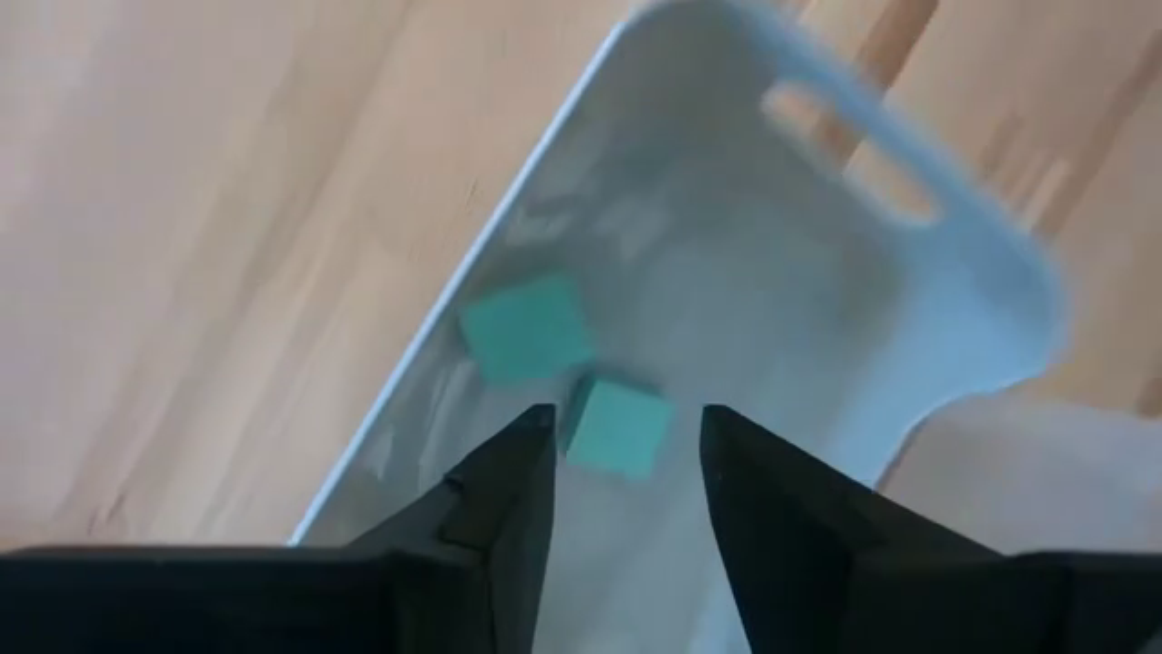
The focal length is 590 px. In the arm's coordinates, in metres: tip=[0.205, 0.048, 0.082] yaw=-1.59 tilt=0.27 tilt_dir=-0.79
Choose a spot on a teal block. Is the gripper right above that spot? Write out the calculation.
Teal block: at (521, 326)
Spot straight below the gripper: (569, 353)
Offset right in the picture ≈ -0.014 m
Offset up in the picture ≈ 0.009 m
Picture right, in the arm's axes = (cos(yaw), sin(yaw)) = (cos(-1.59), sin(-1.59)) = (-0.019, -1.000)
Picture up, in the arm's axes = (-sin(yaw), cos(yaw)) = (1.000, -0.019)
Move = offset right * picture right + offset up * picture up = -0.014 * (-0.019, -1.000) + 0.009 * (1.000, -0.019) = (0.009, 0.014) m
Goal = tip + move = (0.205, 0.048) + (0.009, 0.014) = (0.214, 0.062) m
Length of the move = sqrt(0.009^2 + 0.014^2) = 0.017 m
Lined up (within 0.02 m)? 0.017 < 0.02, so yes
